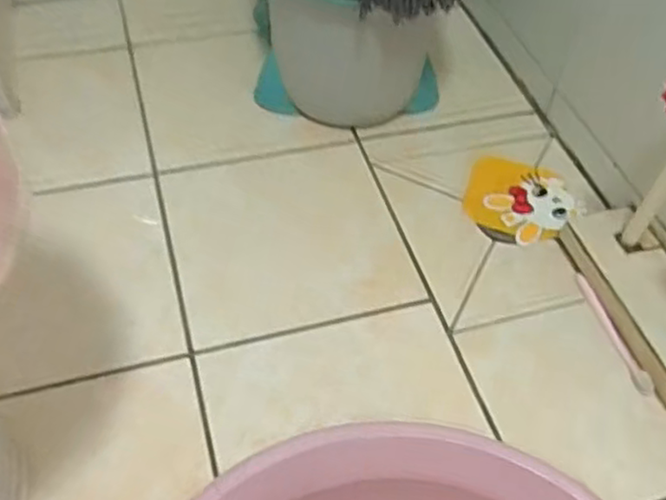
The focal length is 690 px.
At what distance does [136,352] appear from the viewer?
83.3cm

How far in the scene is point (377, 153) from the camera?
106.8 cm

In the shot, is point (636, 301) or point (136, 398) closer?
point (136, 398)

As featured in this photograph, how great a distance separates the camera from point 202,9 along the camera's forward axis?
1.38 m

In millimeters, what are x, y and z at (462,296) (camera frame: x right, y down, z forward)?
(167, 60, 892)

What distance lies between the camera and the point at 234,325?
0.84 metres

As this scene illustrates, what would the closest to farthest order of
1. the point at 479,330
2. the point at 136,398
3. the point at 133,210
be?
the point at 136,398, the point at 479,330, the point at 133,210

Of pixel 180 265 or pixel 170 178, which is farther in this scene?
pixel 170 178

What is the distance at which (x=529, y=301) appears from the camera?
0.89 metres

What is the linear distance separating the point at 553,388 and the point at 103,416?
0.51 m

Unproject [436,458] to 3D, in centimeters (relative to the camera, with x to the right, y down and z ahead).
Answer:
(8.7, 17.5, 58.2)

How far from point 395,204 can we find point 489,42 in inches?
15.89

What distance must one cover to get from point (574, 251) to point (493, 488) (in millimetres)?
458

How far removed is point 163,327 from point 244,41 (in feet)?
1.92

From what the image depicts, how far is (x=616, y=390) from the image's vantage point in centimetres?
80.8

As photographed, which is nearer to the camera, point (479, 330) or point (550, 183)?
point (479, 330)

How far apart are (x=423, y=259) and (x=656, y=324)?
0.969 ft

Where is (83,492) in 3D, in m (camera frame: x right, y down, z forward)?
(-0.251, 0.244, 0.700)

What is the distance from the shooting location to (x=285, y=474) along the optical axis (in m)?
0.56

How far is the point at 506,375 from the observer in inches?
32.35

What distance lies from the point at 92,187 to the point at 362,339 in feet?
1.42

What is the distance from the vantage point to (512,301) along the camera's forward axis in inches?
34.85

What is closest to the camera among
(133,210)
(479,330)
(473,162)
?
(479,330)
